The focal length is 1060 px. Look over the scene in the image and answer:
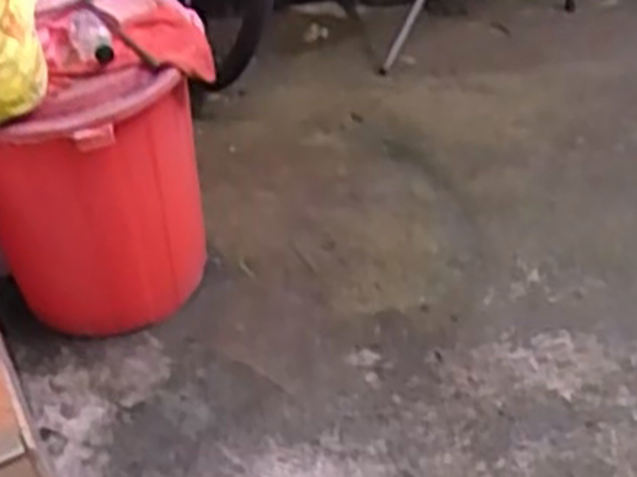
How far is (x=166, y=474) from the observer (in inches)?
67.39

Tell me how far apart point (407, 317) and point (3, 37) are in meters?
0.878

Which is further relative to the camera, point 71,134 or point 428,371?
point 428,371

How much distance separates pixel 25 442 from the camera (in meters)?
1.480

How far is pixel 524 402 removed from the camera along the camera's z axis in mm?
1810

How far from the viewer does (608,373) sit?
71.32 inches

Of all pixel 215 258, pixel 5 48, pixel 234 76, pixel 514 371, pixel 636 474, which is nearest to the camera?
pixel 5 48

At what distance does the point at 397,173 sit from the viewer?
230.7 centimetres

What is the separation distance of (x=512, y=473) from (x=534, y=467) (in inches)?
1.51

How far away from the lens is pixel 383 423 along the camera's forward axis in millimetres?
1778

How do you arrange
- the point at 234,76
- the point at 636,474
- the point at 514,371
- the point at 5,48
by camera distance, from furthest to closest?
the point at 234,76, the point at 514,371, the point at 636,474, the point at 5,48

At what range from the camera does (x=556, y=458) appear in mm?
1703

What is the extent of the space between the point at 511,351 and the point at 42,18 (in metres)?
0.979

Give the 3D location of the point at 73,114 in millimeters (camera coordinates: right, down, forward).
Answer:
(-367, -186, 1579)

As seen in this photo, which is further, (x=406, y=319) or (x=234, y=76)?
(x=234, y=76)

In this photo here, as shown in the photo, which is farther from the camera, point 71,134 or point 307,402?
point 307,402

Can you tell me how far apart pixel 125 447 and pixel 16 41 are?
0.688 metres

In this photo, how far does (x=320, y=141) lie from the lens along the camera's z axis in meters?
2.331

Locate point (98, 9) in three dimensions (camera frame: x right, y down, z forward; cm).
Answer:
(-36.4, -37.8, 173.5)

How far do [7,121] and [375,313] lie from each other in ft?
2.575

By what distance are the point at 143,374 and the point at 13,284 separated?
30.0cm

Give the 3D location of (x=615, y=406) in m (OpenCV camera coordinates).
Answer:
(0.495, 0.279, 1.781)

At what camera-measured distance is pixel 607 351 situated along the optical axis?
1.842 meters
